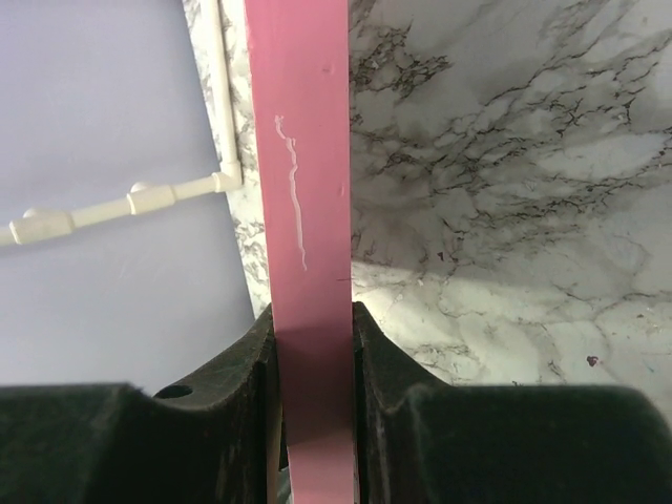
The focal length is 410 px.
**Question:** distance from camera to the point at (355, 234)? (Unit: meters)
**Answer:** 0.498 meters

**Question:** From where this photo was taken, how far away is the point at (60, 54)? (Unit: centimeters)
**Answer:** 66.4 centimeters

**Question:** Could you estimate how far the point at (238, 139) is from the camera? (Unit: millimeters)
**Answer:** 686 millimeters

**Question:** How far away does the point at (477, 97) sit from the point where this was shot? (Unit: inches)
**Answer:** 12.6 inches

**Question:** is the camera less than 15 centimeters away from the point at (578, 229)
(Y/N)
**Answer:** N

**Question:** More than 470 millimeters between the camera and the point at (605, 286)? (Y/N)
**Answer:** N

